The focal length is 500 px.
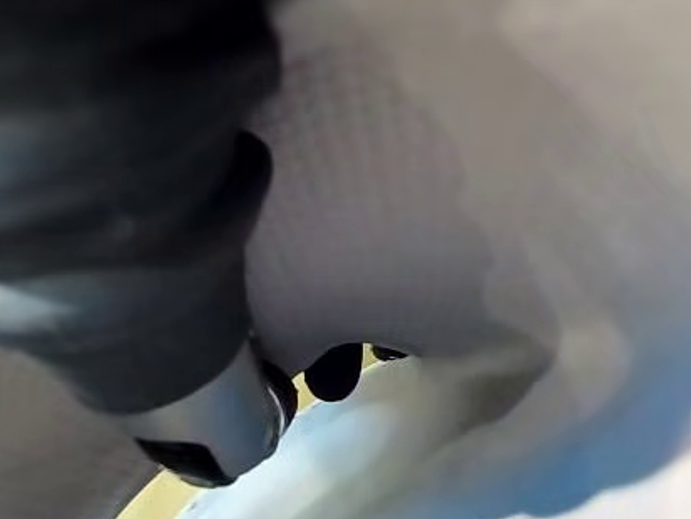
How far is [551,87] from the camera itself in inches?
2.66

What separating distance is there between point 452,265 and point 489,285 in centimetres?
1.0

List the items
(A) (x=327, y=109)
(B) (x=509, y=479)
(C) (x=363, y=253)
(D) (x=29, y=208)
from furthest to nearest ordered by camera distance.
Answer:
(B) (x=509, y=479) > (C) (x=363, y=253) > (A) (x=327, y=109) > (D) (x=29, y=208)

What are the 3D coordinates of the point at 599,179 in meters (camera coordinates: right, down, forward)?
(0.038, -0.012, 0.080)

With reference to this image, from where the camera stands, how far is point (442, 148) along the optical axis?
2.81 inches

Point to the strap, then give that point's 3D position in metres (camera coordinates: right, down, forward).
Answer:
[449, 198], at (0.016, -0.010, 0.081)

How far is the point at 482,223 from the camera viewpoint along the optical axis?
86 mm

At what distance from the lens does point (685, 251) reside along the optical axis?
8.7 centimetres

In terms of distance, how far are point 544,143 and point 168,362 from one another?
0.059 meters

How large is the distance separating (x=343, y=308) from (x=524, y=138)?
4.7 cm

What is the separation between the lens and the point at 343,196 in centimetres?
7.8

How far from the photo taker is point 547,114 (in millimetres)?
70

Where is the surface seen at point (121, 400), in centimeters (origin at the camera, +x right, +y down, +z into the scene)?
(-2.7, 1.7, 5.8)

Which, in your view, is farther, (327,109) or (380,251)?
(380,251)

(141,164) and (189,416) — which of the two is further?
(189,416)

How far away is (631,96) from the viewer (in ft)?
0.232

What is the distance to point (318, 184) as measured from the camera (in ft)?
0.250
